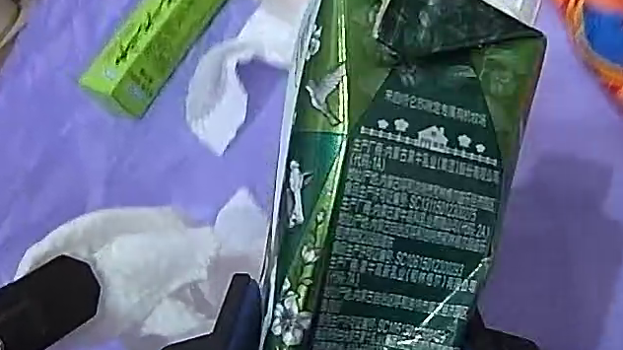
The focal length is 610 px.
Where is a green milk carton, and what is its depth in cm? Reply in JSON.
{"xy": [395, 228], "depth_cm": 9.5}
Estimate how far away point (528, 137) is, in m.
0.21
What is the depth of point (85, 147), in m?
0.35
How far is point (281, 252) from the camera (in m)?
0.10
